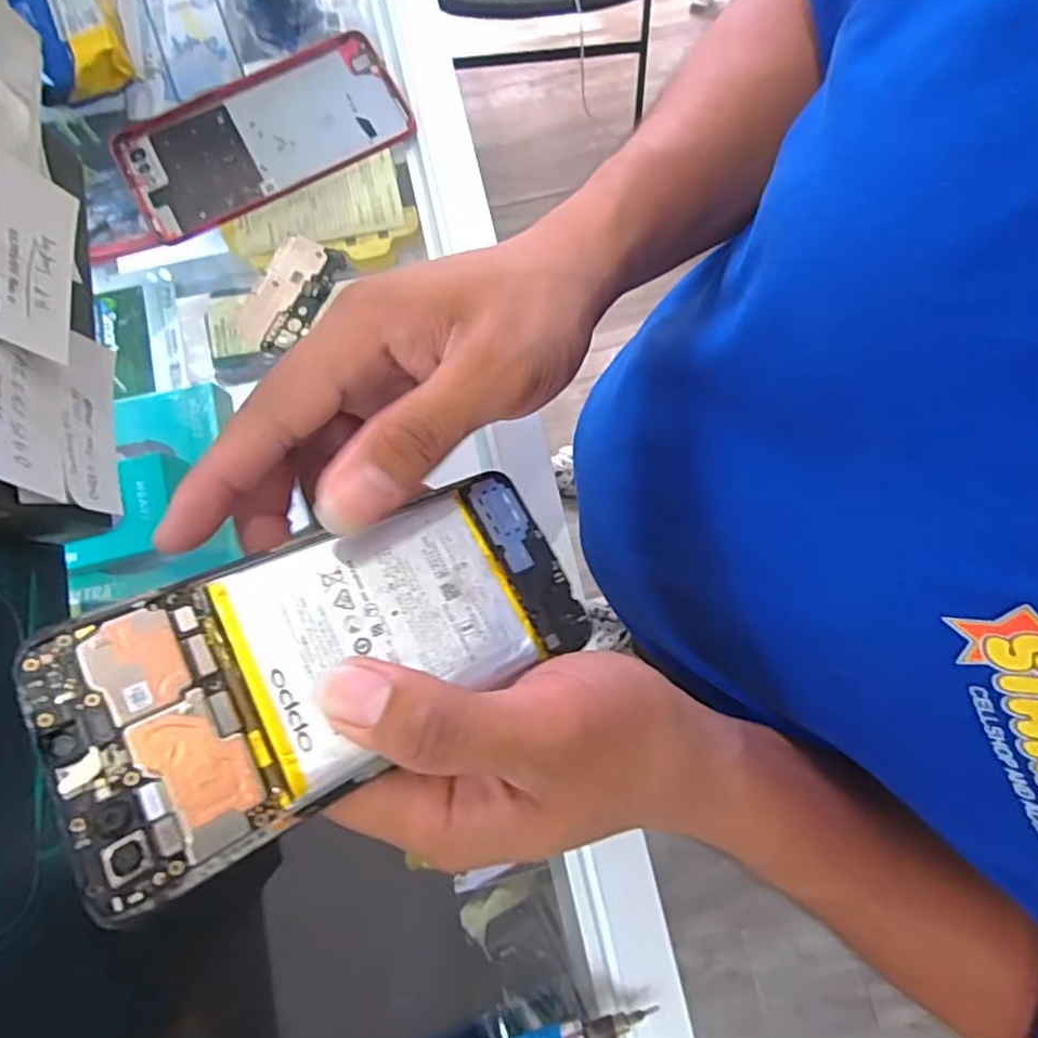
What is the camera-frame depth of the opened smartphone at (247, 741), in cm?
19.0
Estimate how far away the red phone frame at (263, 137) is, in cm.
35.9
